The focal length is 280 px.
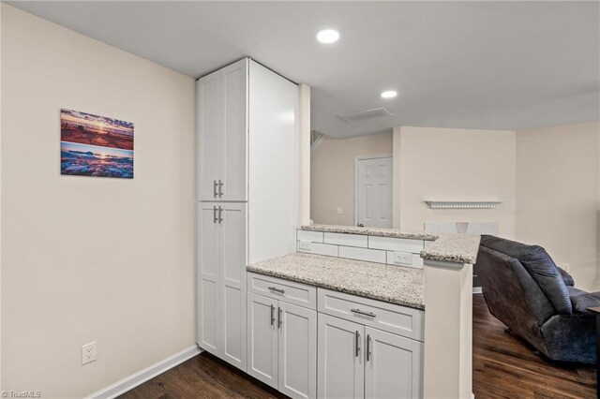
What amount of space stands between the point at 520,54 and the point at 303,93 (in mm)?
1712

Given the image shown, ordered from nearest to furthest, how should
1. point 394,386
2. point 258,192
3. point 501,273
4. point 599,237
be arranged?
point 394,386 < point 258,192 < point 501,273 < point 599,237

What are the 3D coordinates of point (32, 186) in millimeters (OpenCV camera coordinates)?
(-1563, -74, 1638)

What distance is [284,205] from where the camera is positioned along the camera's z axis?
2.49 metres

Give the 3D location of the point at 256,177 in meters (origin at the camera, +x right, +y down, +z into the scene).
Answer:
(-0.34, -0.17, 2.21)

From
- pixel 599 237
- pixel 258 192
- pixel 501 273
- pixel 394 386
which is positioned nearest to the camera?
pixel 394 386

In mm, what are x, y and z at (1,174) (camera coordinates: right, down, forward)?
(-1633, -136, 1533)

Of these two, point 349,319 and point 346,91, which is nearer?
point 349,319

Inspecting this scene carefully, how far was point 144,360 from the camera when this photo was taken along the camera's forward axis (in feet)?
7.07

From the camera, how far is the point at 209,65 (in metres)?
2.27

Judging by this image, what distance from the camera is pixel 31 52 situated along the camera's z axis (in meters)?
1.64

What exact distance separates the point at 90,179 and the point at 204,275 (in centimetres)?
114

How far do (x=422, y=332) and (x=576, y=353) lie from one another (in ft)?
6.64

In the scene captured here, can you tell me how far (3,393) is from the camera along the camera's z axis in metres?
1.54

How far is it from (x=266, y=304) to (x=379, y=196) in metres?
3.27

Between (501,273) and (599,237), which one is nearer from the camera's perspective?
(501,273)

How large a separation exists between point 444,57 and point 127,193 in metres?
2.60

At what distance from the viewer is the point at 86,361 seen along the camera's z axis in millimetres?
1848

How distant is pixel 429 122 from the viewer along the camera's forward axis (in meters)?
4.04

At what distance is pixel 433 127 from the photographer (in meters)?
4.37

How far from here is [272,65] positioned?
2.27 m

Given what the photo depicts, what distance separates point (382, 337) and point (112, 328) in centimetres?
184
